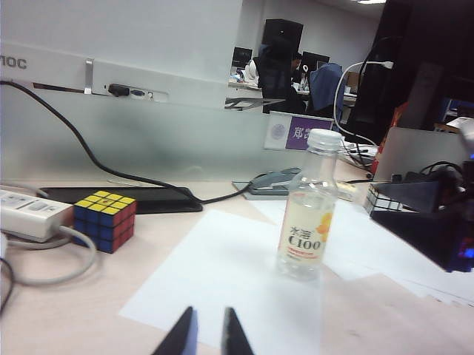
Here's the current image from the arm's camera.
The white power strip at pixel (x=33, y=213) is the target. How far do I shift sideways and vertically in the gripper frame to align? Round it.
left: 25 cm; down: 16 cm
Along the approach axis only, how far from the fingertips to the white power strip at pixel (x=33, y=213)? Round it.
around 28 cm
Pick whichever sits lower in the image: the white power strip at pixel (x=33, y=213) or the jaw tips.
the jaw tips
